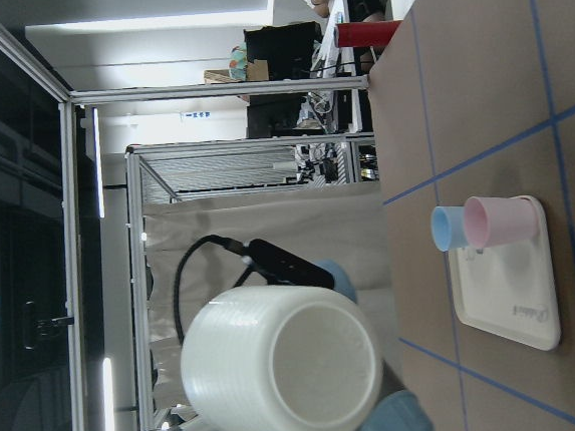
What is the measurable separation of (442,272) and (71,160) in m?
1.043

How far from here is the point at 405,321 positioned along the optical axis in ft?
4.223

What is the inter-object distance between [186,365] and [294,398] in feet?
0.289

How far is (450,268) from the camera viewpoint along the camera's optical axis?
3.201ft

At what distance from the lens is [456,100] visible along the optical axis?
88.8cm

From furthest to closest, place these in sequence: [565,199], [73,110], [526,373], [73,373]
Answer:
[73,110] → [73,373] → [526,373] → [565,199]

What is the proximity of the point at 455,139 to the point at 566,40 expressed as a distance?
329mm

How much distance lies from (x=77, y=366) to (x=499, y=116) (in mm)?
1201

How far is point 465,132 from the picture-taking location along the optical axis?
86.3 centimetres

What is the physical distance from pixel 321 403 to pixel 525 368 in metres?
0.594

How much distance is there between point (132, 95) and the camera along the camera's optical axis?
4.497 ft

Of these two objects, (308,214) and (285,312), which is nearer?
(285,312)

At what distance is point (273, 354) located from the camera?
262 millimetres

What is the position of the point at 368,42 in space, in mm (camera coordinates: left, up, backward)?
(-227, 484, -1301)

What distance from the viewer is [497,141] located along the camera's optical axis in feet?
2.488

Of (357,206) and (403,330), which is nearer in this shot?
(403,330)

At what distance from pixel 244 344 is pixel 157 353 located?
172.1 cm

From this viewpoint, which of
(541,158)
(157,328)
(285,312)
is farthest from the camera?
(157,328)

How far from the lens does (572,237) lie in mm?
601

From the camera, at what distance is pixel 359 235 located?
1.969m

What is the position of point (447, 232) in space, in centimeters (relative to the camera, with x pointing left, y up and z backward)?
(-27.6, -2.9, -81.1)

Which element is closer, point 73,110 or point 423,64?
point 423,64

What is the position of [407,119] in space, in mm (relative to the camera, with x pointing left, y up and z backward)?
(-294, 235, -1143)
